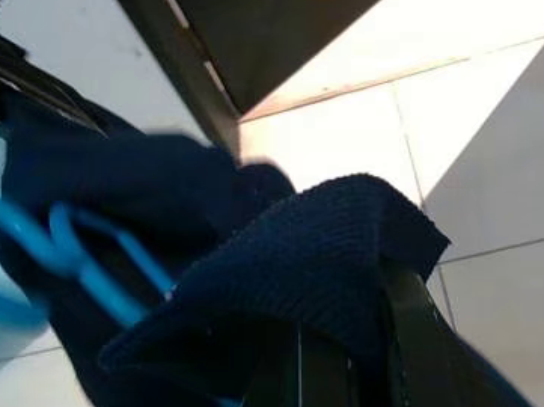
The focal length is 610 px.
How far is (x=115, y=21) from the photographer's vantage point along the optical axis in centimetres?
100.9

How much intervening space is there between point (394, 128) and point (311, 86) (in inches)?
9.61

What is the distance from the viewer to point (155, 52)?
41.53 inches

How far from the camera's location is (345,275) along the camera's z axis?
0.08 m

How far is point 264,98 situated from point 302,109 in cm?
11.3

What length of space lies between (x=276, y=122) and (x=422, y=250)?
4.219 feet

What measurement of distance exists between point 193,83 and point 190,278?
42.95 inches

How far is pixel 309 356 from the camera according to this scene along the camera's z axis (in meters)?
0.07

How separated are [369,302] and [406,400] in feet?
0.05

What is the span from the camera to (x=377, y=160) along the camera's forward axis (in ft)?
4.00

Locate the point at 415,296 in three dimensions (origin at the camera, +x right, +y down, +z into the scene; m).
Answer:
(0.019, 0.012, 0.080)

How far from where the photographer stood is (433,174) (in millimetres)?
1148

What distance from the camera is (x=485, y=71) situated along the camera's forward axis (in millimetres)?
1246

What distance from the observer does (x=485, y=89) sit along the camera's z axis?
47.99 inches

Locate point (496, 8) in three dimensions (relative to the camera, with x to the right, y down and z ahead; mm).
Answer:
(507, -441, 1334)

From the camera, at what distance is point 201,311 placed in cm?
8.4

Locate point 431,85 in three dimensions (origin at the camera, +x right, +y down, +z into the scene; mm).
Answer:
(344, -255, 1284)
